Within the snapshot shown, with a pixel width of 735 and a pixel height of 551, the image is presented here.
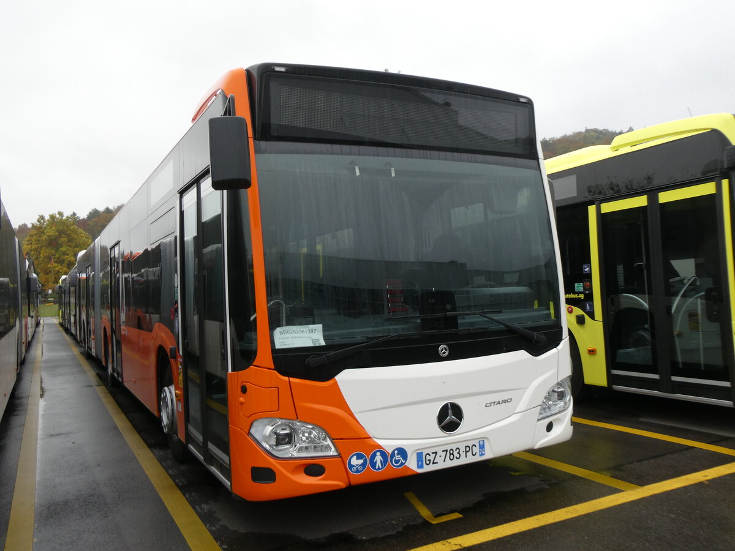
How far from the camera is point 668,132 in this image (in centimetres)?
605

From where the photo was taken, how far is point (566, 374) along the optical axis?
166 inches

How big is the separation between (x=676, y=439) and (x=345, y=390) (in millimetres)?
3894

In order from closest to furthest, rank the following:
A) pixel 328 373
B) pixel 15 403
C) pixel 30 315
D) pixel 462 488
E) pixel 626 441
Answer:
pixel 328 373, pixel 462 488, pixel 626 441, pixel 15 403, pixel 30 315

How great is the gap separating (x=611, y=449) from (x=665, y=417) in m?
1.69

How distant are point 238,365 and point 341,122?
5.36ft

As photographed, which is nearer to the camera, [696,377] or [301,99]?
[301,99]

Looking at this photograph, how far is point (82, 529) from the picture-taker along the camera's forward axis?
4.01m

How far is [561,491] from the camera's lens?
4.24m

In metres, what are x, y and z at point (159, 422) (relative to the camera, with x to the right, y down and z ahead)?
(-2.61, 1.84, 7.32)

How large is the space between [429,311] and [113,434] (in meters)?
4.95

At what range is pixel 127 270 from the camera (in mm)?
7812

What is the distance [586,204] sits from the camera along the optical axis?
22.6 feet

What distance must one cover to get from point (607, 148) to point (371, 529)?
5.27 m

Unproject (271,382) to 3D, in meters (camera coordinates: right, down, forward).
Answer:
(-0.54, 0.60, 3.26)

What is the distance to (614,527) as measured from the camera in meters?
3.59

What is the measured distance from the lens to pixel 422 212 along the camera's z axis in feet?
12.3

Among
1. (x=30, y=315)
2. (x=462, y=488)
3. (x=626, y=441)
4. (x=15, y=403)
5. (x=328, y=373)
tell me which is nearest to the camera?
(x=328, y=373)

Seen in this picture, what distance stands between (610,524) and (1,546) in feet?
12.9

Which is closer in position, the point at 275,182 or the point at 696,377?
the point at 275,182

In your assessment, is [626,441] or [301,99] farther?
[626,441]

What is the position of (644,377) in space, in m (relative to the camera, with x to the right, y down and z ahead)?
(2.97, 1.09, 6.24)

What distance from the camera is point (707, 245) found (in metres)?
5.57
